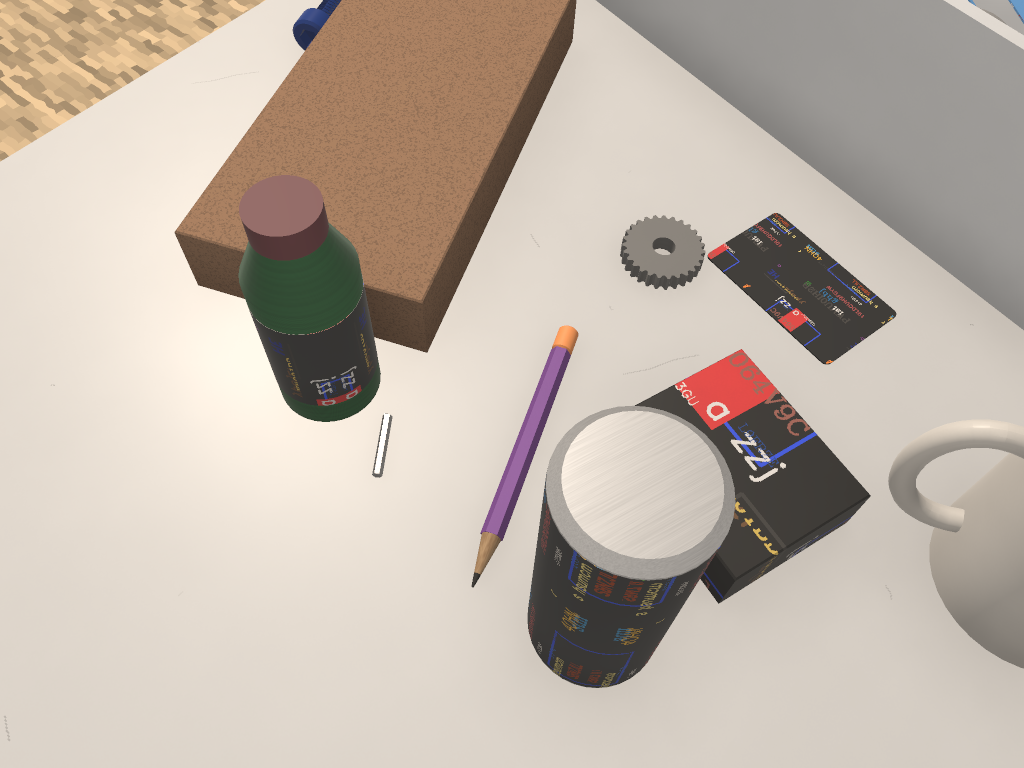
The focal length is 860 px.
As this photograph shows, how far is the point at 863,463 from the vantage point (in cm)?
39.4

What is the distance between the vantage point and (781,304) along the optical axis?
17.33 inches

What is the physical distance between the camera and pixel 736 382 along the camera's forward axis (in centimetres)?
38.0

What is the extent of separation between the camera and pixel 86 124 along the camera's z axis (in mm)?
497

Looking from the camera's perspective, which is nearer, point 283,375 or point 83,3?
point 283,375

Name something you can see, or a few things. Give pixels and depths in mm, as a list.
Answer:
- can (623, 540): 229 mm
- bottle (307, 300): 326 mm

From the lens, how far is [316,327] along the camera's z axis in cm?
33.7

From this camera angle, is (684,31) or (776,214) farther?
(684,31)

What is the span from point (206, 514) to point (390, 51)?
26.8 cm

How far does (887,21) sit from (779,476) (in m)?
0.226

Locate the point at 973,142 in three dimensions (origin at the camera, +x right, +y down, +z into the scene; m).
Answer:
(0.217, -0.113, 0.405)

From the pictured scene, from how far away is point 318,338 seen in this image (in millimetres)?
343

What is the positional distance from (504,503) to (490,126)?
19.9 cm

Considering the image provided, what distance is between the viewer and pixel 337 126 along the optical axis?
44.2 centimetres

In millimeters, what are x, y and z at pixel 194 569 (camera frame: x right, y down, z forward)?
(-132, 77, 360)

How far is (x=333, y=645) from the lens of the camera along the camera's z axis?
34.5cm

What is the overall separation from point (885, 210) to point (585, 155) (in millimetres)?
166

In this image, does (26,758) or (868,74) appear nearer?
(26,758)
